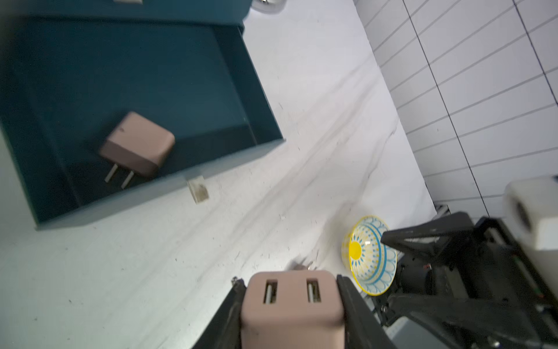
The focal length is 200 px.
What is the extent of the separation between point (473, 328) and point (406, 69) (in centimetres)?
63.6

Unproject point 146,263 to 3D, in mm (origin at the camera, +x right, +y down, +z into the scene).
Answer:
(-168, 99, 234)

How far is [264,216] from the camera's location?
315 mm

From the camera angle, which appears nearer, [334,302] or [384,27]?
[334,302]

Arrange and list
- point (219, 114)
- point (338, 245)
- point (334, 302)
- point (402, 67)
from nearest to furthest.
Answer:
point (334, 302) < point (219, 114) < point (338, 245) < point (402, 67)

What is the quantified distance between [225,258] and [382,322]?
0.337m

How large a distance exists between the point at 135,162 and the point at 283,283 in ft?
0.662

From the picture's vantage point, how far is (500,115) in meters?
0.458

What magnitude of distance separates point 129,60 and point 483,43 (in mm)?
687

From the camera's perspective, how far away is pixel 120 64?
194mm

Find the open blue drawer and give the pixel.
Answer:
(265,133)

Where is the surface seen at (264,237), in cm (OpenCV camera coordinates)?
(-3.4, 9.3, 31.0)

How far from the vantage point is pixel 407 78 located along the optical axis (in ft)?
1.947

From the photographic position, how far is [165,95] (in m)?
0.227

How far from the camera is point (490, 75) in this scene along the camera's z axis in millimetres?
456

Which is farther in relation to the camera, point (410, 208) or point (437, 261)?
point (410, 208)

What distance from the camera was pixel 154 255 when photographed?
0.239 meters

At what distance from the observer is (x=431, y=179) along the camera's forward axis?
0.609 metres

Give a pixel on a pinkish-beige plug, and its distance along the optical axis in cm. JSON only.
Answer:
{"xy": [291, 304], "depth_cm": 7.3}
